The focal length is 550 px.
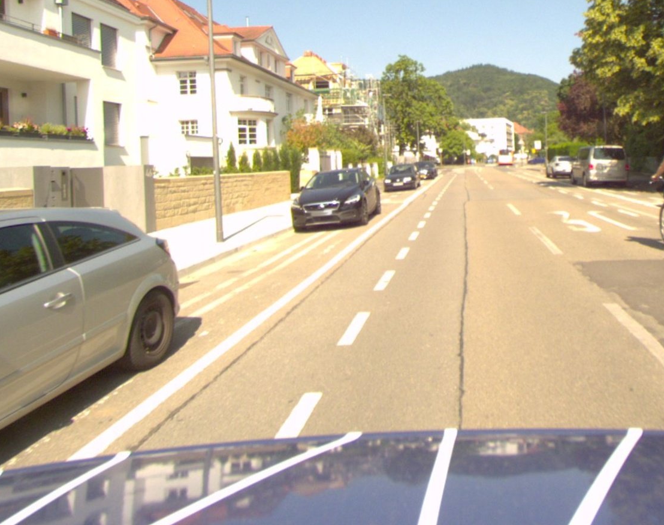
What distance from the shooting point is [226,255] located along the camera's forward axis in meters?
11.2

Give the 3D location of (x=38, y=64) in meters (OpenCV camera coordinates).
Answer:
(-8.01, -5.70, 16.84)

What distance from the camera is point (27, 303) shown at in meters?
4.00

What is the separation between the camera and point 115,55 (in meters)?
22.7

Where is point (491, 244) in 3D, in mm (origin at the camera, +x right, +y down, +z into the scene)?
(2973, -295, 9725)

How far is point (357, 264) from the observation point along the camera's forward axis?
369 inches

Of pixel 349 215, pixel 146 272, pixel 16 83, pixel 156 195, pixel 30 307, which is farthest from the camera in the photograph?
pixel 16 83

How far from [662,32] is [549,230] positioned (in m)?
15.4

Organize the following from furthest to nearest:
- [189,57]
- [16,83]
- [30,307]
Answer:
[189,57] → [16,83] → [30,307]

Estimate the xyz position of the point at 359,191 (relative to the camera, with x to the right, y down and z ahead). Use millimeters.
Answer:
(820, -1793, 13889)

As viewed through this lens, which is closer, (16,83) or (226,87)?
(16,83)

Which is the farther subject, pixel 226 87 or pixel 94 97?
pixel 226 87

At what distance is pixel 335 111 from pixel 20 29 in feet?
146

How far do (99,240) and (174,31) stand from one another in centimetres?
3523

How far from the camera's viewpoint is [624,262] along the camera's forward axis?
7382 mm

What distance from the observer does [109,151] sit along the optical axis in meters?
22.6

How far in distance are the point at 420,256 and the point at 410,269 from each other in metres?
1.17

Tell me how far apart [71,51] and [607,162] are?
66.9 feet

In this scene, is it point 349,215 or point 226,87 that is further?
point 226,87

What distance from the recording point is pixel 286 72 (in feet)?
153

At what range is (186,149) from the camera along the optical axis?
25086mm

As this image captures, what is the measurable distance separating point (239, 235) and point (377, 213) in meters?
4.18

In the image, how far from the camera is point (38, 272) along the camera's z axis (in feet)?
13.1
